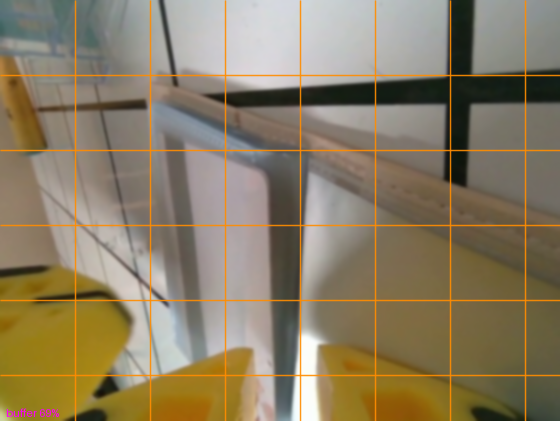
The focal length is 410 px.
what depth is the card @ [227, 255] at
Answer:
11.8 centimetres
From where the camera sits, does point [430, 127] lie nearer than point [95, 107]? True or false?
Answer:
true
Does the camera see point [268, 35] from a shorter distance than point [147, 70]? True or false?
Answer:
true
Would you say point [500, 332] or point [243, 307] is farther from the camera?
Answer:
point [243, 307]
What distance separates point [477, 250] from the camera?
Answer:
6.4 centimetres
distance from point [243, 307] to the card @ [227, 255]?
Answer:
1.6 centimetres
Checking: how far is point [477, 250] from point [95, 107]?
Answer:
21.6 centimetres
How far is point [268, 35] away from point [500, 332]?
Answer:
7.4 centimetres
